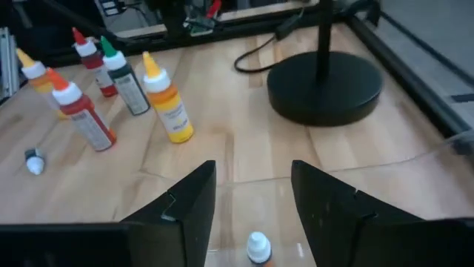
Prompt: If the image were rotated 90 degrees counterclockwise, would the small red-filled dropper bottle at <91, 55> be below or above the white cap at <259, 248>?
Response: Below.

Prompt: If this scene were split into depth-ordered layers for compositing, would the layer for the white cap at <259, 248> sit below the layer for the small dark bottle at <121, 73>?
Response: No.

Prompt: Which sideways direction, left or right, would bring the gripper nearer to the small red-filled dropper bottle at <91, 55> as the camera sees it?
Response: Left.

Prompt: To tow the white cap at <259, 248> farther from the small dark bottle at <121, 73>, which way should the robot drag it, right or left?
Response: Right.

Prompt: Suppose the image is rotated 180 degrees. Which of the small red-filled dropper bottle at <91, 55> or the white cap at <259, 248> would end up nearer the top edge?
Response: The white cap.

